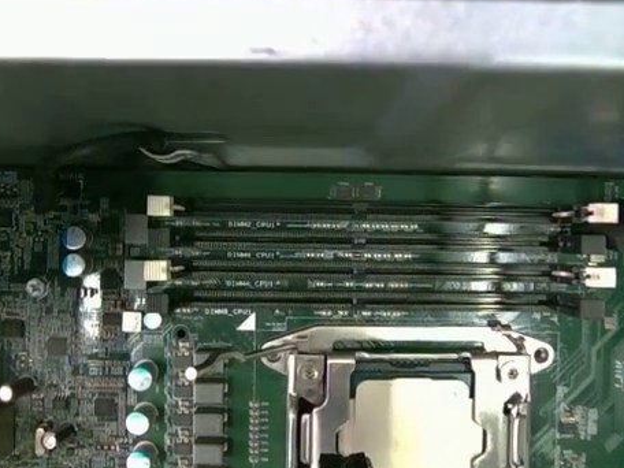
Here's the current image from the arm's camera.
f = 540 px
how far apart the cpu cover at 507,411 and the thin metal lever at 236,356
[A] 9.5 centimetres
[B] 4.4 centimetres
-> A
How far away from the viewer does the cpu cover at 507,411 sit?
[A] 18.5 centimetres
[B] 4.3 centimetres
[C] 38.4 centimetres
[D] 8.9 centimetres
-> A
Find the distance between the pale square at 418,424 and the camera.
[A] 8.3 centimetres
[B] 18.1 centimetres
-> B
